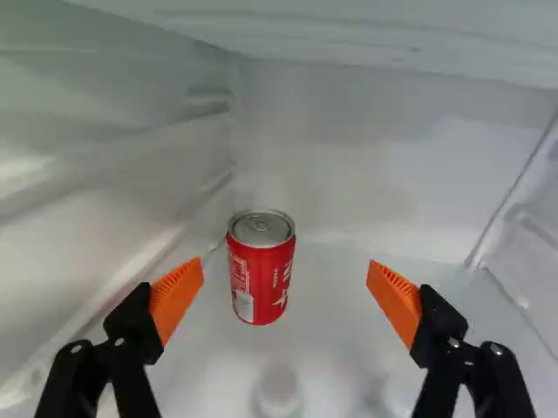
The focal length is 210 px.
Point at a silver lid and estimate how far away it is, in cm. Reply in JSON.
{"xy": [268, 228], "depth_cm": 16.8}
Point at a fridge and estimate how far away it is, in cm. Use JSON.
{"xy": [392, 124], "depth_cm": 24.3}
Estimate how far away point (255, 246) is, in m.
0.154
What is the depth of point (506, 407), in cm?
7.5
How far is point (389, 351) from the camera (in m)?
0.222
